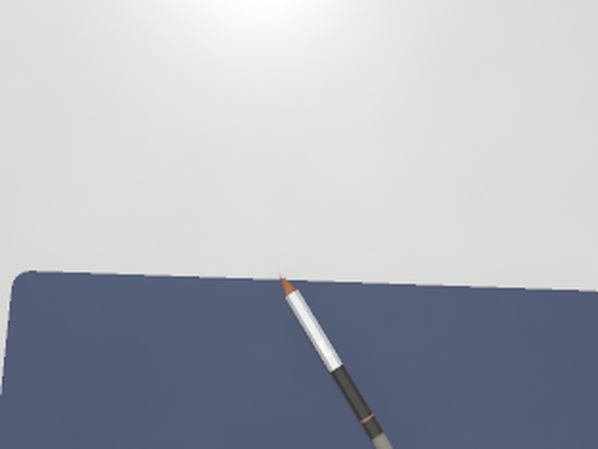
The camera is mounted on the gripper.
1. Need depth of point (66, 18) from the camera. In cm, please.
About 43.8 cm.
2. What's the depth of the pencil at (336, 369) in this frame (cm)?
Maybe 39.8 cm.
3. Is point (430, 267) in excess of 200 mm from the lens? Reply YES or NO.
YES
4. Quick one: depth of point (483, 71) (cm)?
I'd say 42.3 cm.
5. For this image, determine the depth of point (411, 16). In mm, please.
It's about 429 mm away.
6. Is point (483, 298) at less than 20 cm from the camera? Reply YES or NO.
NO
